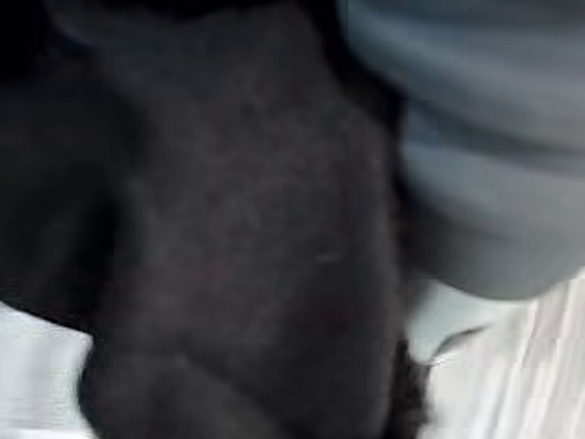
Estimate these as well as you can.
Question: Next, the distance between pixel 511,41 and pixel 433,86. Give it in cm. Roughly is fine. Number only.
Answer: 1

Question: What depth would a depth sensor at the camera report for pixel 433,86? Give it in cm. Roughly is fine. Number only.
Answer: 7

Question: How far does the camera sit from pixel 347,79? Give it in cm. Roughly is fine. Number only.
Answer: 7

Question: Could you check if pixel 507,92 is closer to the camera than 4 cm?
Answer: Nope

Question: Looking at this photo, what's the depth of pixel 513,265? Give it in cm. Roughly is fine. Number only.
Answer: 8

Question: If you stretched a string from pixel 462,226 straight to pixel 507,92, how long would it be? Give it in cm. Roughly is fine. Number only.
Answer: 2

